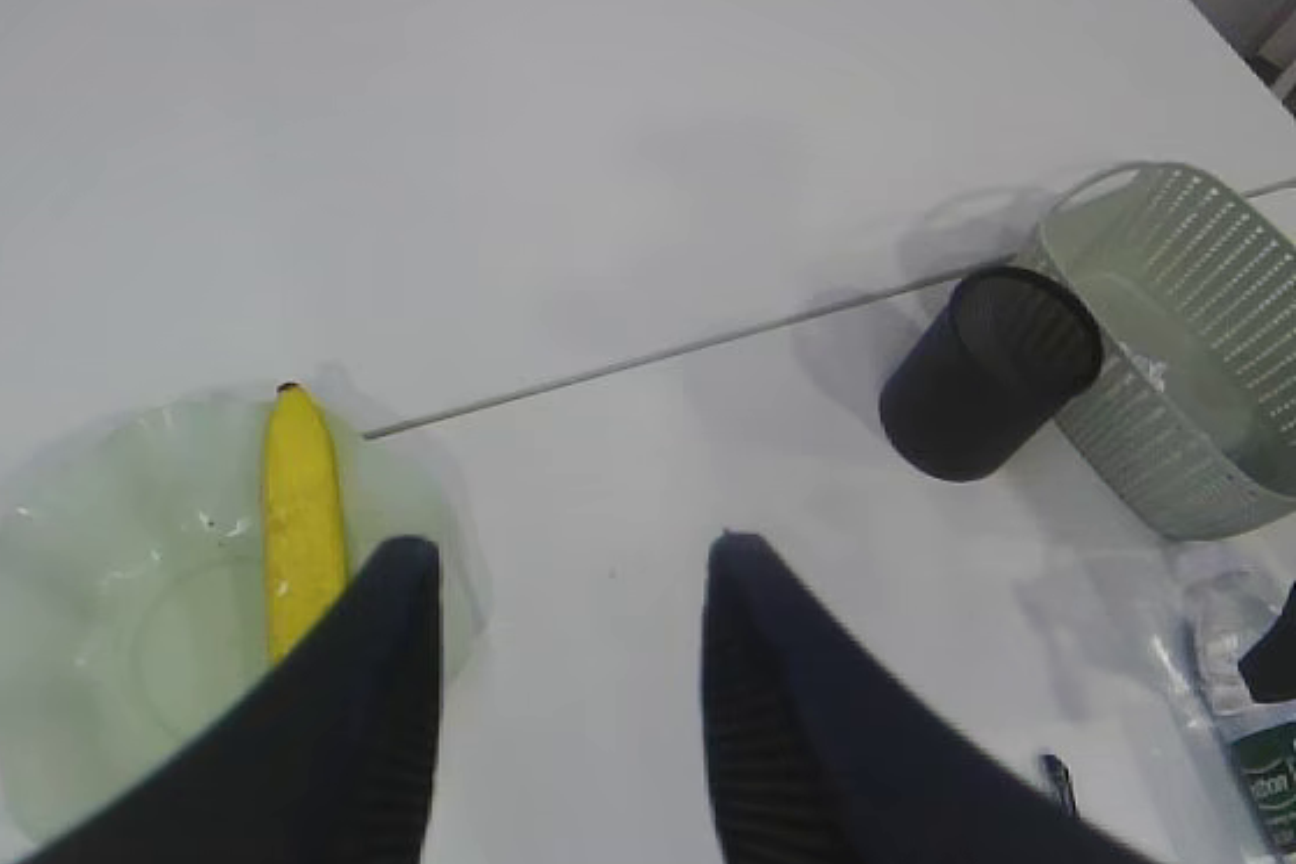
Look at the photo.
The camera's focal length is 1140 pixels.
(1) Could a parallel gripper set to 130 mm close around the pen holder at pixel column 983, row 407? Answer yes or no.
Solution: yes
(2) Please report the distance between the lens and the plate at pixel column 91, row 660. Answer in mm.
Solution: The plate at pixel column 91, row 660 sits about 533 mm away.
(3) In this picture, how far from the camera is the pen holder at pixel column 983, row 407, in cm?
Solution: 60.2 cm or so.
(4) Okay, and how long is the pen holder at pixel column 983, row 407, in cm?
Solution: 13.0 cm or so.
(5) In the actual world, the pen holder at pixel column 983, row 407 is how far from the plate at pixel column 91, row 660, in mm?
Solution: It's about 459 mm.
